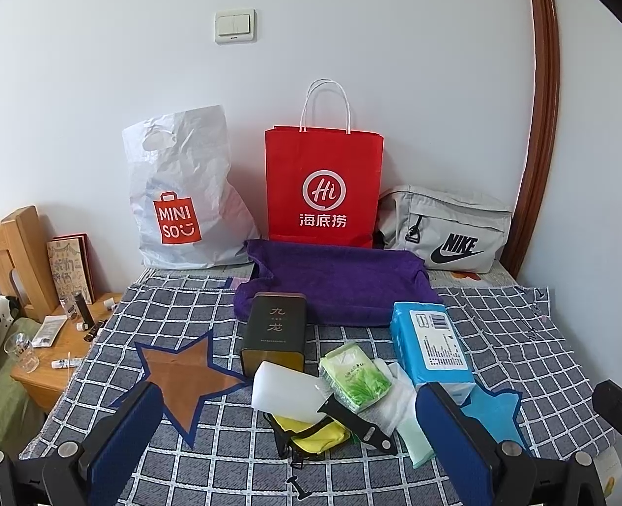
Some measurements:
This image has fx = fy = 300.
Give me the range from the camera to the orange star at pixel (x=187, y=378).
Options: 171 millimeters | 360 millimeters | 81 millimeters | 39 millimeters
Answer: 360 millimeters
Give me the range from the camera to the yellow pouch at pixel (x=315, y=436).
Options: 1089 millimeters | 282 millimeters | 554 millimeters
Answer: 282 millimeters
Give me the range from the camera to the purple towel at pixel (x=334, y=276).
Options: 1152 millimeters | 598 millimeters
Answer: 598 millimeters
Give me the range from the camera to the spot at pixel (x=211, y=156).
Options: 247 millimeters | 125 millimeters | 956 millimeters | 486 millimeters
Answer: 486 millimeters
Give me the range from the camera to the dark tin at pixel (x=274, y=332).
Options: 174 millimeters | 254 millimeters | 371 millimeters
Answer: 371 millimeters
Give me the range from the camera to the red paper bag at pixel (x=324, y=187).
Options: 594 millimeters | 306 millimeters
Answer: 594 millimeters
